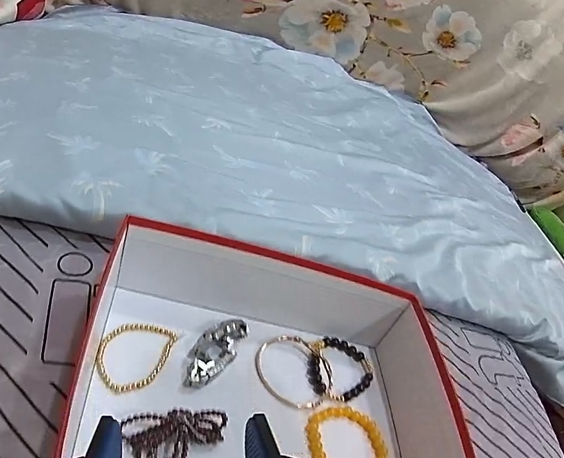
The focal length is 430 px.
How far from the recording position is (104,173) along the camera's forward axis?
0.339m

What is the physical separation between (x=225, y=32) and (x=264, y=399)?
0.925 metres

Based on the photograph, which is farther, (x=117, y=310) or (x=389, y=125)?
(x=389, y=125)

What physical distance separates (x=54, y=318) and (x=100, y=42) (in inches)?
24.54

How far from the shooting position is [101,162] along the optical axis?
0.351 meters

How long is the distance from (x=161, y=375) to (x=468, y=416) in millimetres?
274

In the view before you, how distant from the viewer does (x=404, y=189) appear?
628 millimetres

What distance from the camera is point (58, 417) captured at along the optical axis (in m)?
0.194

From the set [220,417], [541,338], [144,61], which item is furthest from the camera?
[144,61]

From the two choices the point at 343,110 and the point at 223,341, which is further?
the point at 343,110

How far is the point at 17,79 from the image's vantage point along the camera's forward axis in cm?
44.3

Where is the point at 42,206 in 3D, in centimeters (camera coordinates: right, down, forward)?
(-17.8, -2.3, 29.1)

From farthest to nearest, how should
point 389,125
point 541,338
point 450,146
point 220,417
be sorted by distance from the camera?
point 450,146 > point 389,125 > point 541,338 > point 220,417

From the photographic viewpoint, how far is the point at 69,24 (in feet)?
2.404

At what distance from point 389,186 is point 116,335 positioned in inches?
18.17

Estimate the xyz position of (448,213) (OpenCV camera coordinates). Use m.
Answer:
(0.264, -0.034, 0.645)

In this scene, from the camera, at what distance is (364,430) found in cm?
27.8

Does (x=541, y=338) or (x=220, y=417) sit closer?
(x=220, y=417)

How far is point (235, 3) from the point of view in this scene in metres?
0.952

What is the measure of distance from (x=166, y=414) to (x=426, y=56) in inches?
44.61

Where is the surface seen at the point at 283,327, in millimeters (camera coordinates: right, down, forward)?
(2, 76, 329)

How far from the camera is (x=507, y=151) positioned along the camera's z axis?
45.49 inches

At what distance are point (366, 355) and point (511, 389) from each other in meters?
0.205
